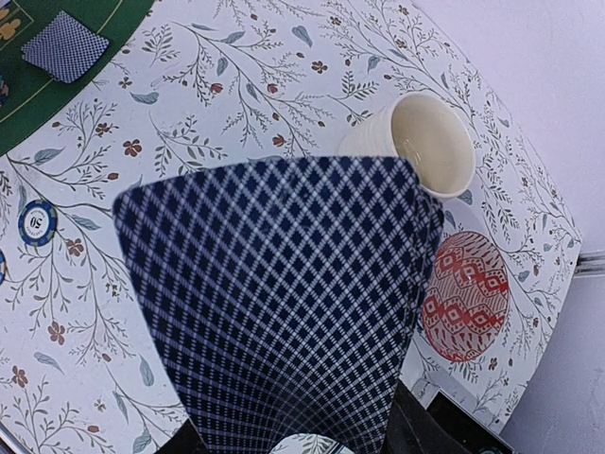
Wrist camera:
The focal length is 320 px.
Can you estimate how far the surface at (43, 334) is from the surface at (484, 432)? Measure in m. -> 0.447 m.
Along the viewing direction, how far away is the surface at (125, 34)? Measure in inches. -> 9.7 in.
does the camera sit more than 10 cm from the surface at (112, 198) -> Yes.
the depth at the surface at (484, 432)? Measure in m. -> 0.270 m.
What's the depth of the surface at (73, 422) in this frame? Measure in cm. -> 18.7 cm.
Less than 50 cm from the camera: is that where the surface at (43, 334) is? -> Yes.
